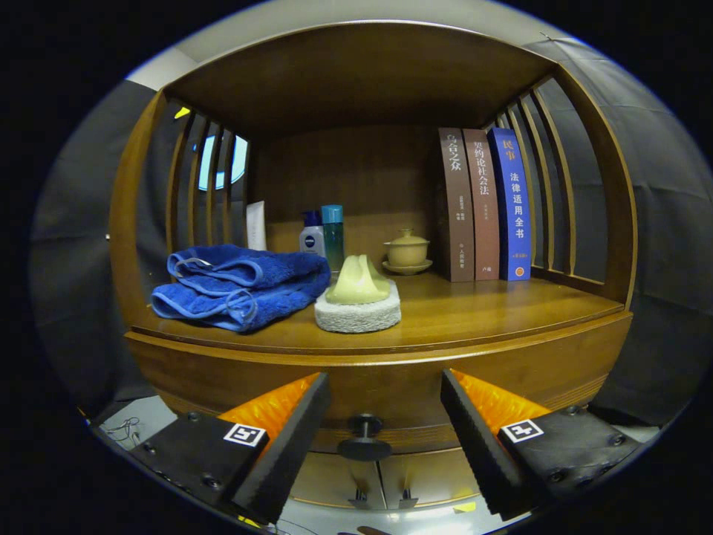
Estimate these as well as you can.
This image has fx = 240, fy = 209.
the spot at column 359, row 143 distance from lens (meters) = 0.467
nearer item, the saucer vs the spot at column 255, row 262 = spot at column 255, row 262
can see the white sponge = YES.
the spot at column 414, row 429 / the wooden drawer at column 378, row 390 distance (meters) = 0.050
